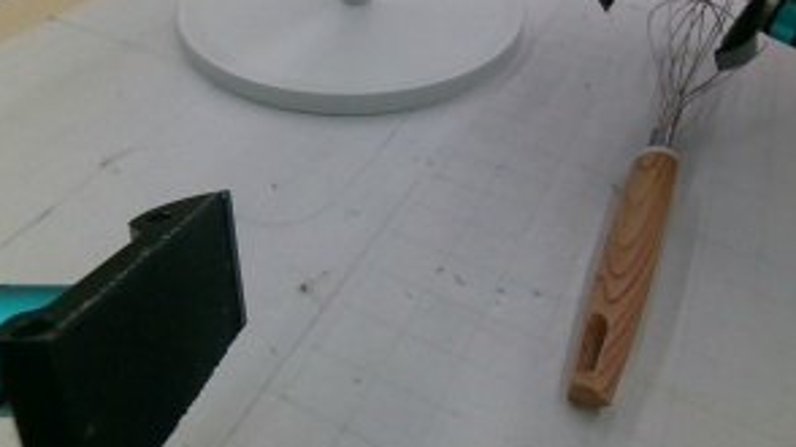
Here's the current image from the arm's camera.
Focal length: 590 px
Suppose the image is mirrored top-to-bottom; is the whisk then positioned higher in it than the handle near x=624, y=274? Answer: No.
If you faced the camera, which of your ears, left or right, would be farther from the handle? Answer: Right.
If this photo were converted to a disparity image with closer points shown lighter, which would be darker, the whisk or the handle? Answer: The whisk.
In a depth visualization where nearer surfaces are drawn brighter, which would appear darker, the handle or the whisk? Answer: The whisk.
Using top-left origin pixel coordinates, which of the whisk or the handle has the maximum vertical coordinate? Answer: The handle.
If this photo were printed on thin paper and viewed from the front, which side would the whisk be on, left or right? Answer: Right.
